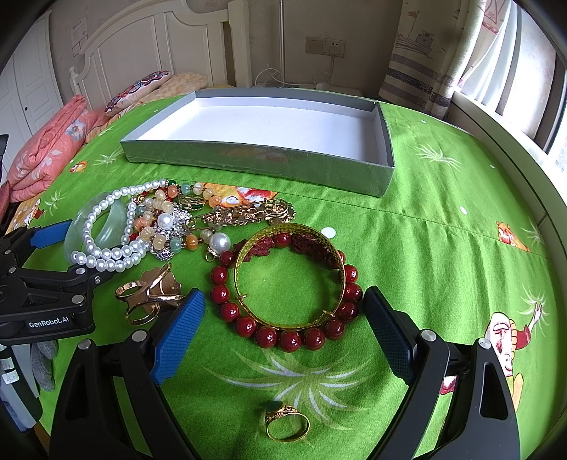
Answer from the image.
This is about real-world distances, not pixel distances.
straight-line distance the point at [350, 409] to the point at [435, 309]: 79 mm.
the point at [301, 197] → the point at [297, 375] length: 123 mm.
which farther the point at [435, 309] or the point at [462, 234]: The point at [462, 234].
